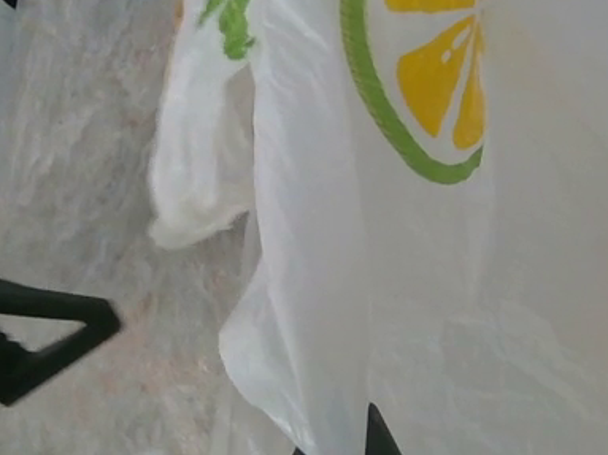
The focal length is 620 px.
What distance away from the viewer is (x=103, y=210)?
54.0 cm

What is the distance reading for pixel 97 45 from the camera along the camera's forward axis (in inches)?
23.94

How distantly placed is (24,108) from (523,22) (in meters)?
0.604

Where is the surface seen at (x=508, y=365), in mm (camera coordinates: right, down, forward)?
(88, 60, 266)

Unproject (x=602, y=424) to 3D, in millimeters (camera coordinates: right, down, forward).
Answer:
(118, 78, 241)

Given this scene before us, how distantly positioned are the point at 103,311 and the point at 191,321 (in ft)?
0.615

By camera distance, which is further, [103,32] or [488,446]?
[103,32]

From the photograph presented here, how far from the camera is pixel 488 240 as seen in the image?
10.80 inches

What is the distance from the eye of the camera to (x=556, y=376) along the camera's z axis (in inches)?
10.03

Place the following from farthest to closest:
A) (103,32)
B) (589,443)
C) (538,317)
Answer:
(103,32) → (538,317) → (589,443)

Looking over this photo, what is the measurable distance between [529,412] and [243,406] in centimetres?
18.2

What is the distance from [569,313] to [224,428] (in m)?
0.225

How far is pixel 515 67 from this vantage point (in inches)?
10.58

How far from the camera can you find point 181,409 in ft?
1.380

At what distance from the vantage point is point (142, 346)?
1.529ft

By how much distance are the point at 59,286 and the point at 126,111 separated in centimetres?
17.0

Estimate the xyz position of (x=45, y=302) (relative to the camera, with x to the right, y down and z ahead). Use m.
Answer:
(-0.099, 0.028, 0.242)

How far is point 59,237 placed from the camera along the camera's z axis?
0.591 meters

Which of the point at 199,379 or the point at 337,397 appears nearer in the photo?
the point at 337,397

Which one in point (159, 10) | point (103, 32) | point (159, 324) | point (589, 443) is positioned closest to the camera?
point (589, 443)

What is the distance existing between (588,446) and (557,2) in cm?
19.0

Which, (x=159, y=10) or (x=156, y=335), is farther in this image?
(x=159, y=10)

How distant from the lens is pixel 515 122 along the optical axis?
10.56 inches
